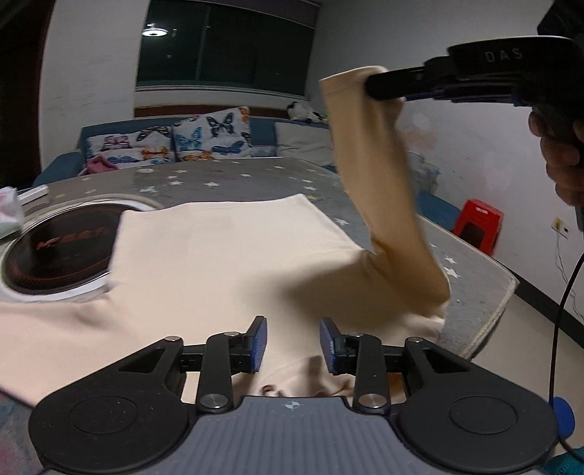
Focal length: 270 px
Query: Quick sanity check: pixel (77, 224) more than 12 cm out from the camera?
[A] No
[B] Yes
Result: B
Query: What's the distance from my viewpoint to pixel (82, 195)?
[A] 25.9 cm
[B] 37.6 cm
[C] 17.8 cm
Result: B
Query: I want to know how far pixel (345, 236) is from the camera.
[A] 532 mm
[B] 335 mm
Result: B
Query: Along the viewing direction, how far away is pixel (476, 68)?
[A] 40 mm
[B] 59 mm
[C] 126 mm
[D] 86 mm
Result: D
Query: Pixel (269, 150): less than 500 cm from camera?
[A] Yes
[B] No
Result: A
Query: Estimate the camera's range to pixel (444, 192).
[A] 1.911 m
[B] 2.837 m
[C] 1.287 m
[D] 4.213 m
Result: A
